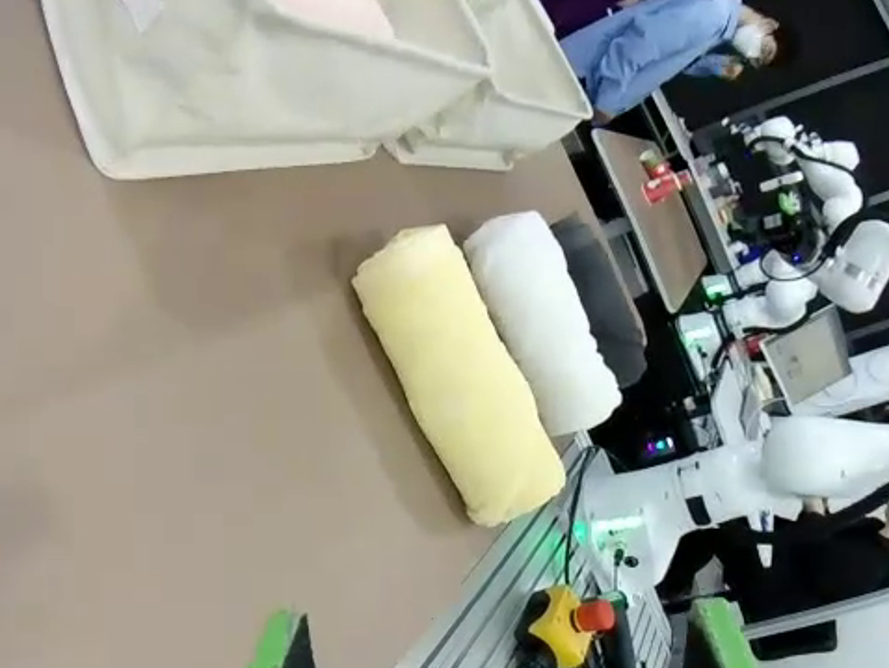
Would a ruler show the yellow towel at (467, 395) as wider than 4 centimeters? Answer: Yes
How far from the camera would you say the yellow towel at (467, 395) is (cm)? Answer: Approximately 45.3 centimeters
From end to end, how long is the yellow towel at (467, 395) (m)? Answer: Approximately 0.206 meters
